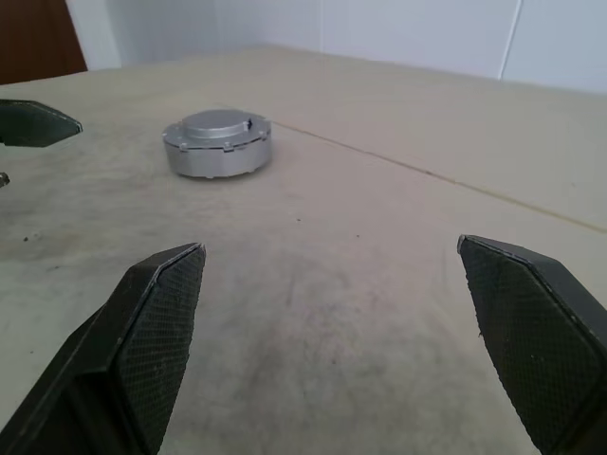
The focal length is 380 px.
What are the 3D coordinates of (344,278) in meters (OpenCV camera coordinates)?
(0.026, 0.029, 0.210)

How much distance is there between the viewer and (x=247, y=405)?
0.149 meters

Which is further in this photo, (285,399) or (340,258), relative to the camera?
(340,258)

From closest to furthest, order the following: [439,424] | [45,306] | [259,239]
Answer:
[439,424]
[45,306]
[259,239]

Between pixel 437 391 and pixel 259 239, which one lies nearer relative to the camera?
pixel 437 391

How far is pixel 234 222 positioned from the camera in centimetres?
26.1

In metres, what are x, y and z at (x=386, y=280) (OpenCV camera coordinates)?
(0.049, 0.030, 0.207)

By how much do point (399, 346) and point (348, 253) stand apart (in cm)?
7.1

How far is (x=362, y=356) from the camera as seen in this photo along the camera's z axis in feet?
0.546

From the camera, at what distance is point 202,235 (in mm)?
248

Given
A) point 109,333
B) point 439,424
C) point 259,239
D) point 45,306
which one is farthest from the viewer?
point 259,239

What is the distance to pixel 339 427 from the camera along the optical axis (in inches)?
5.54

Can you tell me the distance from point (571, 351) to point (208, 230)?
219 mm

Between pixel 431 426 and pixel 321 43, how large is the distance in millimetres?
869

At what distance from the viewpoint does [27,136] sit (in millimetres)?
225

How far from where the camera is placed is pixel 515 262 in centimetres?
7.7

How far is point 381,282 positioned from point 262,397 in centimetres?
9.0

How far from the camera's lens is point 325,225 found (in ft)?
0.837

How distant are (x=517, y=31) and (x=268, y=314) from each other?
624 mm

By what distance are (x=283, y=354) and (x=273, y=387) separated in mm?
17

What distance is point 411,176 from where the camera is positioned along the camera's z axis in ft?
1.017

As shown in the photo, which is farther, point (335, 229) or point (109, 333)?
point (335, 229)

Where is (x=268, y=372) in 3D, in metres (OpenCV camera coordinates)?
(-0.013, 0.063, 0.162)
